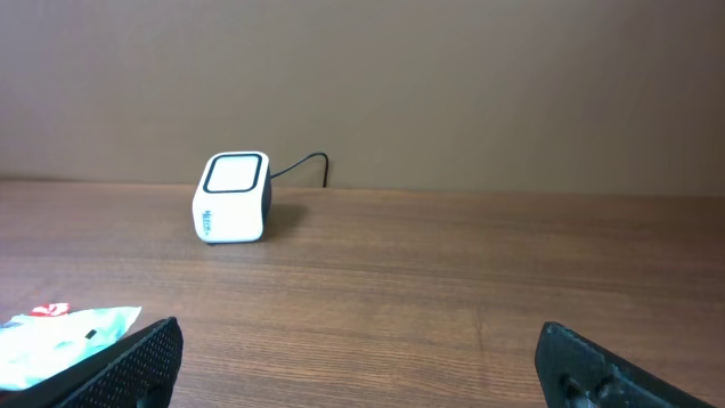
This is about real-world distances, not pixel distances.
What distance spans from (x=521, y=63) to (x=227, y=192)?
445 mm

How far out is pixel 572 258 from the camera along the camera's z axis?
0.441 metres

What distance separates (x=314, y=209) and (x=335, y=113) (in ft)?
0.512

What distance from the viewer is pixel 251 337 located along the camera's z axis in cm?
33.8

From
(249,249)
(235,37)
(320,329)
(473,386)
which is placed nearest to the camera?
(473,386)

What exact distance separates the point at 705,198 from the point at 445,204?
405 millimetres

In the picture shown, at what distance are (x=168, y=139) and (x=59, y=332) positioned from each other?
1.380ft

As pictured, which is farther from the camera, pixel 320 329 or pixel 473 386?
pixel 320 329

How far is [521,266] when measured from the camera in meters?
0.428

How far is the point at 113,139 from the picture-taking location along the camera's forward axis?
2.140 feet

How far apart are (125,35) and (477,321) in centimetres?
64.4

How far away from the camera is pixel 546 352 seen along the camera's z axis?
0.298 feet

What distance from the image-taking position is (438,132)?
58.4 cm

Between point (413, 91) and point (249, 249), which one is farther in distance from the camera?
point (413, 91)

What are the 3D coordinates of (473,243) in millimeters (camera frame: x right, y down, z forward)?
(143, 50, 476)

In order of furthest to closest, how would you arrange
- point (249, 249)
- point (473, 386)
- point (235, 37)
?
point (235, 37), point (249, 249), point (473, 386)

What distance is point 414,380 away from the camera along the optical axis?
295 mm

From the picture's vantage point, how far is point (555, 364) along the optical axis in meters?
0.086

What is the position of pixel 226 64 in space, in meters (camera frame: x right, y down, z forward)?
(-0.212, -0.217, 0.570)

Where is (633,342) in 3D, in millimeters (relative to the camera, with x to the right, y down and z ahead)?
(239, 122, 325)

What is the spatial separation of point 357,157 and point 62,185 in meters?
0.562

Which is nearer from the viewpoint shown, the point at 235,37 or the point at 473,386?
the point at 473,386

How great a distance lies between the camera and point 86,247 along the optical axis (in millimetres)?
483
